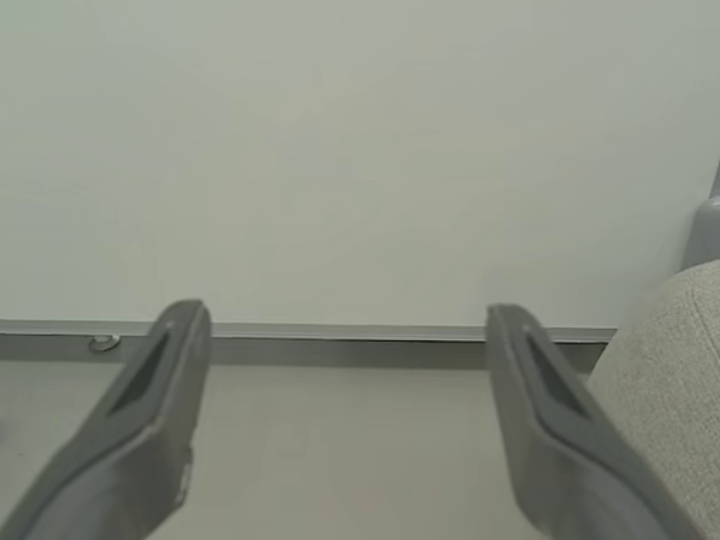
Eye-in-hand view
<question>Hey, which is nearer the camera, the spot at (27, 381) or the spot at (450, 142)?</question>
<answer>Checking the spot at (27, 381) against the spot at (450, 142), the one with less depth is the spot at (450, 142).</answer>
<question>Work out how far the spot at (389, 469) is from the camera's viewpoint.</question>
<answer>The range from the camera to the spot at (389, 469) is 697 millimeters.</answer>
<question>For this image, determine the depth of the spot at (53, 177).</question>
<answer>The spot at (53, 177) lies at roughly 680 millimeters from the camera.</answer>
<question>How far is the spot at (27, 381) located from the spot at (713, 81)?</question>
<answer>From the spot at (27, 381) to the spot at (713, 81) it is 791 millimeters.</answer>
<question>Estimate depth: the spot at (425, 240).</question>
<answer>The photo places the spot at (425, 240) at a depth of 701 millimeters.</answer>
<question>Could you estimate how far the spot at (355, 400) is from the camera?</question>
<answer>The spot at (355, 400) appears at a camera distance of 781 millimeters.</answer>
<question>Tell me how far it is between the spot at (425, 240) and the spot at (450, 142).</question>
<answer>The straight-line distance between the spot at (425, 240) and the spot at (450, 142) is 106 millimeters.</answer>
